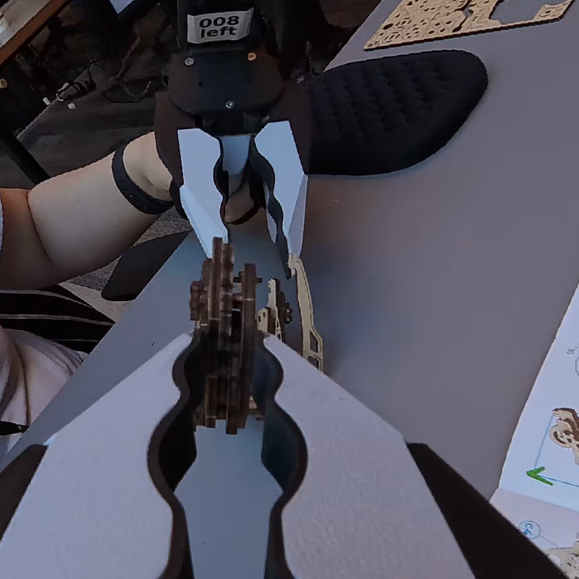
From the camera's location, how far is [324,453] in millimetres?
91

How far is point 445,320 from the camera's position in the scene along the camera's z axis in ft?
1.05

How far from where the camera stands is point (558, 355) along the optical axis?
27.1 cm

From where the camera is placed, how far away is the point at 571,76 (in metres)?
0.42

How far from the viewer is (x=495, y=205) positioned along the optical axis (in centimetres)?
36.7

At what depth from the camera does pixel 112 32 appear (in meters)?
0.96

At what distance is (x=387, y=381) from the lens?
30.4cm
